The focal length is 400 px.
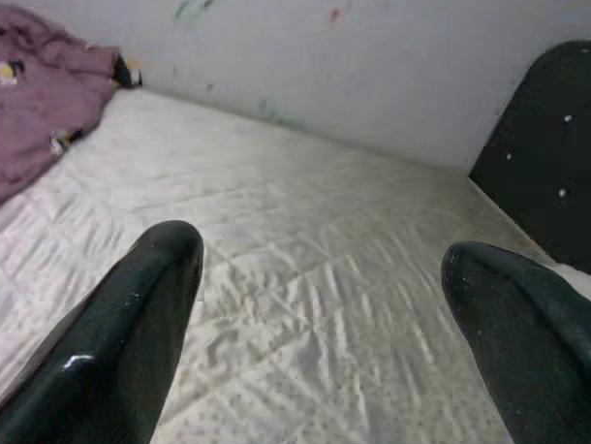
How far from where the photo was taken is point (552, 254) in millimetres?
1070

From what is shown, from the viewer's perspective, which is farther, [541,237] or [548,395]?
[541,237]

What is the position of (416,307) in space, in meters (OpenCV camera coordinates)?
(0.220, 0.157, 0.713)

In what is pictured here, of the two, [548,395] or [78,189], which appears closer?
[548,395]

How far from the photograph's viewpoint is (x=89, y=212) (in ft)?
2.178

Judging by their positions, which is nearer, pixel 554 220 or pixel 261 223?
pixel 261 223

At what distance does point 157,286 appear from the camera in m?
0.072

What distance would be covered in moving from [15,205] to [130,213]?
169 mm

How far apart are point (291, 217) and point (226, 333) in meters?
0.359

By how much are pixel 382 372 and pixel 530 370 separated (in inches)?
20.94

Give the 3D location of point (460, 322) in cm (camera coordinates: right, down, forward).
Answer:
(4.1, 2.5, 9.6)

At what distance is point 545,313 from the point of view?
0.218 feet

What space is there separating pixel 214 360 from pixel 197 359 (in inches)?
0.85

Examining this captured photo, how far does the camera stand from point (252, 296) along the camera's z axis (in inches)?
24.12

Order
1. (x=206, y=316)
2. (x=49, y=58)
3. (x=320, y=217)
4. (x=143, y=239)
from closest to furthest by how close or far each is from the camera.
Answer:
1. (x=143, y=239)
2. (x=206, y=316)
3. (x=320, y=217)
4. (x=49, y=58)

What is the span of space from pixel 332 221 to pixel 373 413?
0.457 m

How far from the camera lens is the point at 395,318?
0.669 m

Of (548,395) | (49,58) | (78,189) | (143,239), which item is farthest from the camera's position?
(49,58)

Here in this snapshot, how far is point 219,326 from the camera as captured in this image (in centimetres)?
54.5

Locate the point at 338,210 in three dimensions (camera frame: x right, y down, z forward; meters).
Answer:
(0.102, -0.026, 0.938)

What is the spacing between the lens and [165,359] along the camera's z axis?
0.080m

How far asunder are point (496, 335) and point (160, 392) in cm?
6.9

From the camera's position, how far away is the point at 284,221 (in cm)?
82.2
